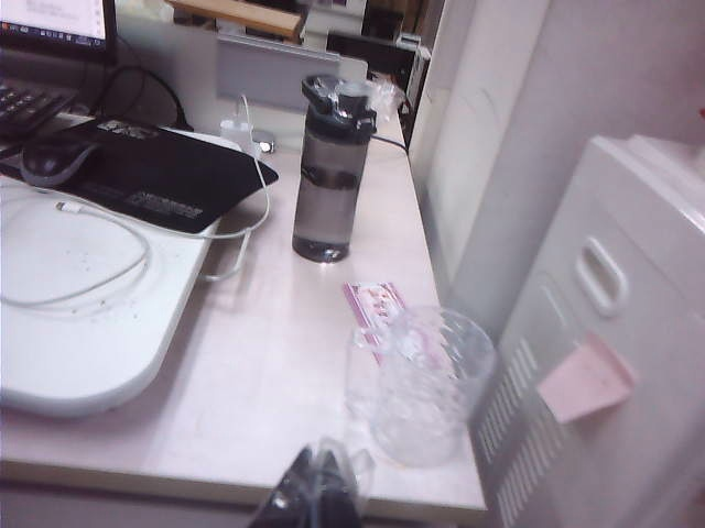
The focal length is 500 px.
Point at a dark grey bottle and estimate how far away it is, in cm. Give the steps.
Location: (328, 165)
Edge pixels: (329, 262), (340, 77)
Size in pixels = sqrt((340 - 329)^2 + (262 - 77)^2) = 185 px
True size: about 20.6 cm
Distance = focal length * true size / size in pixels = 500 * 20.6 / 185 = 55.7 cm
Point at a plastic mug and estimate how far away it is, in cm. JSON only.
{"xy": [424, 389], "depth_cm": 34.1}
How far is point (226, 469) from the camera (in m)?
0.356
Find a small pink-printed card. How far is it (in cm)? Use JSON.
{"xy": [375, 309], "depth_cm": 53.0}
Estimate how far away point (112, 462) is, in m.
0.345
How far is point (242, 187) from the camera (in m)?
0.584
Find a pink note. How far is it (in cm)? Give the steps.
Location: (584, 380)
Edge pixels: (554, 417), (617, 356)
Size in pixels = sqrt((617 - 554)^2 + (417 - 356)^2) = 88 px
True size: about 7.3 cm
Distance = focal length * true size / size in pixels = 500 * 7.3 / 88 = 41.5 cm
